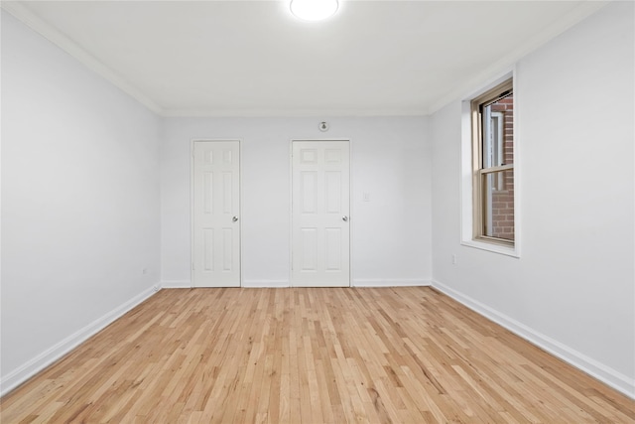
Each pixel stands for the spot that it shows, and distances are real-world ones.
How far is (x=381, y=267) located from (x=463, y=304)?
1.18 m

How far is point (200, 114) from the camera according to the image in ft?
14.2

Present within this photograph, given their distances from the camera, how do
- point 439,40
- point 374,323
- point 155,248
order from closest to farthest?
point 439,40 < point 374,323 < point 155,248

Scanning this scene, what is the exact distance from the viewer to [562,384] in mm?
1967

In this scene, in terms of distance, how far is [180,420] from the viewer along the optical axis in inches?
65.6

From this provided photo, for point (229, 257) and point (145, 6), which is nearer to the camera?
point (145, 6)

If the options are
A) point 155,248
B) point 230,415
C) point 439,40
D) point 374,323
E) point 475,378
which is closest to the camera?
point 230,415

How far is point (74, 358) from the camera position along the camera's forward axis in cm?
235

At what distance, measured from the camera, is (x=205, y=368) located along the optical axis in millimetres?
2189

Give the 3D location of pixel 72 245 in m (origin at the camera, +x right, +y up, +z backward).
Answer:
(-1.94, -0.27, -2.56)

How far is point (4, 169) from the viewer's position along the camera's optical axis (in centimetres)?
195

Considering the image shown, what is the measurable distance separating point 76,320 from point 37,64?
192 cm

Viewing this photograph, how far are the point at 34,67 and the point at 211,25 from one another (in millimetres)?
1223

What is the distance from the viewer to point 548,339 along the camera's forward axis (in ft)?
7.92

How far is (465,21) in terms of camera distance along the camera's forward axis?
7.52 feet

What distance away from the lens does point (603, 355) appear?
2.01 meters

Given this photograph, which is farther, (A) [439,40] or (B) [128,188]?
(B) [128,188]

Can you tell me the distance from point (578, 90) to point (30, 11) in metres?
3.66

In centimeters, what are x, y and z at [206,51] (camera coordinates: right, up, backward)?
(-91, 133, -267)

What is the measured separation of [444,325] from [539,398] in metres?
1.14

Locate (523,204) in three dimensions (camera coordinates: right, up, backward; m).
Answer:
(1.71, 0.07, -2.68)

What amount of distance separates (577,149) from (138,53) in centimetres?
342
